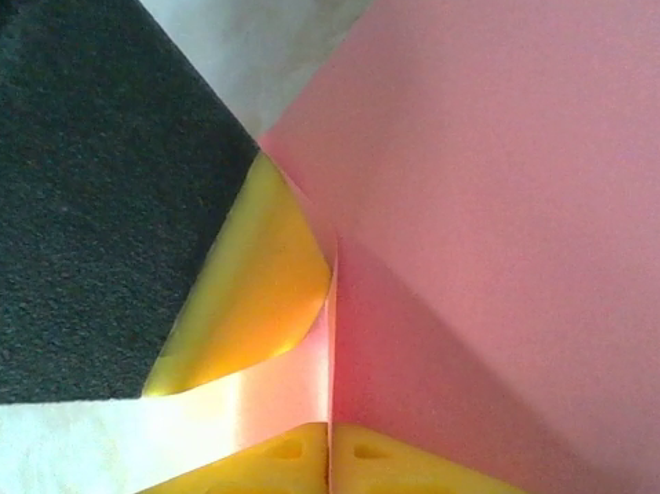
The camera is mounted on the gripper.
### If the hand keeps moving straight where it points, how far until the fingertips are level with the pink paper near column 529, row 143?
21 millimetres

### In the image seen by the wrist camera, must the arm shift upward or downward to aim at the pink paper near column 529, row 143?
Up

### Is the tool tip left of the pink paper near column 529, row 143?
Yep

